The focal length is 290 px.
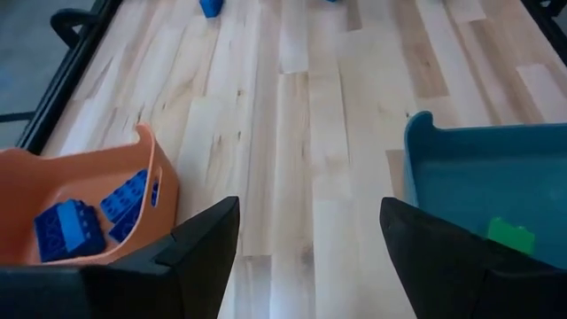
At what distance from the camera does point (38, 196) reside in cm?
35.8

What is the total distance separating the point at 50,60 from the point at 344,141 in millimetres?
2725

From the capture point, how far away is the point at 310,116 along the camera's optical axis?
1.248ft

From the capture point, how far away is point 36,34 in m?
2.412

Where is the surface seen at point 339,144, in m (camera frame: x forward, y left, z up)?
(0.351, -0.065, 0.021)

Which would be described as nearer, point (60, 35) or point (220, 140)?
point (220, 140)

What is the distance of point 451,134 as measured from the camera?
281 millimetres

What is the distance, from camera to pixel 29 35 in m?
2.422

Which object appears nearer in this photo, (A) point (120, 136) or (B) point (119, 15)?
(A) point (120, 136)

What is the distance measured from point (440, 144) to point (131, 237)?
308mm

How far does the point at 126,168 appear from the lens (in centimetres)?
36.6

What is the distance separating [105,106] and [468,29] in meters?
0.569

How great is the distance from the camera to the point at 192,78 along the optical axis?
458 millimetres

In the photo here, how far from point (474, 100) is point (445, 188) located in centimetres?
13.4

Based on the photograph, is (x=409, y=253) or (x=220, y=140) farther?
(x=220, y=140)

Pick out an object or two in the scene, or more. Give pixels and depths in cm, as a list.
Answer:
- small orange tray [89, 168]: 36.1 cm
- teal tray [461, 151]: 29.9 cm

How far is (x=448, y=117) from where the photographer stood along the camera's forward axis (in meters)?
0.345

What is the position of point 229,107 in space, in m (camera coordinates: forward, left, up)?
(0.412, 0.082, 0.078)
